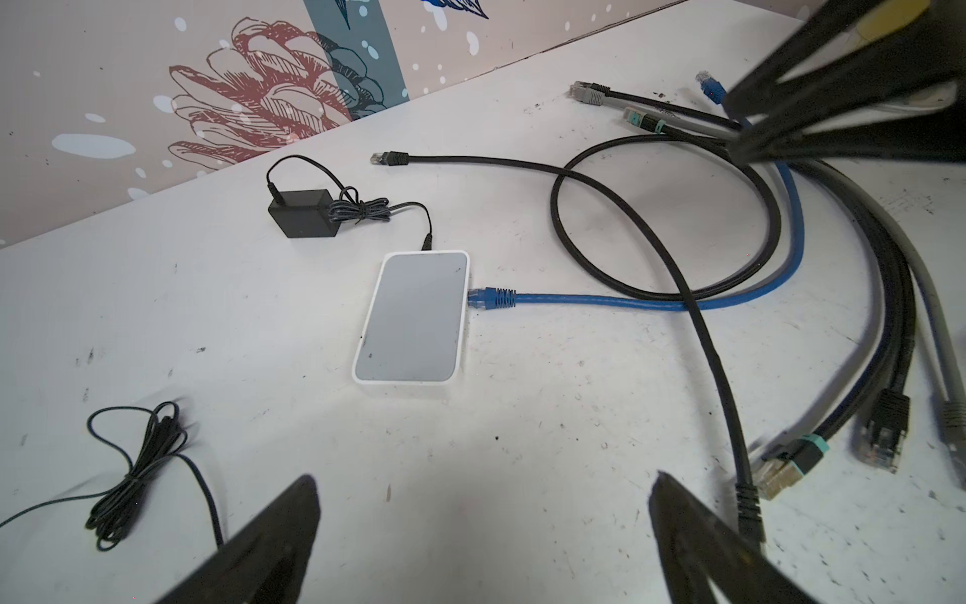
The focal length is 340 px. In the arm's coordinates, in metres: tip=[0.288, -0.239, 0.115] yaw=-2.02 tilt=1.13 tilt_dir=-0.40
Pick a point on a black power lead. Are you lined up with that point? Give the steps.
Black power lead: at (112, 519)
Going straight down, the gripper lands at: (498, 532)
Gap right in the image ≈ -0.218 m
Gap up in the image ≈ 0.009 m
Image right, in the arm's axes = (cos(yaw), sin(yaw)) = (cos(-2.02), sin(-2.02)) = (-0.434, -0.901)
Image up, in the arm's axes = (-sin(yaw), cos(yaw)) = (0.901, -0.434)
Move = gap right × image right + gap up × image up = -0.218 × (-0.434, -0.901) + 0.009 × (0.901, -0.434) = (0.103, 0.193) m
Target = tip + move = (0.288, -0.239) + (0.103, 0.193) = (0.391, -0.046) m
Distance to move = √(0.103² + 0.193²) = 0.219 m
Lined up (within 0.02 m)? 0.219 ≥ 0.02, so no
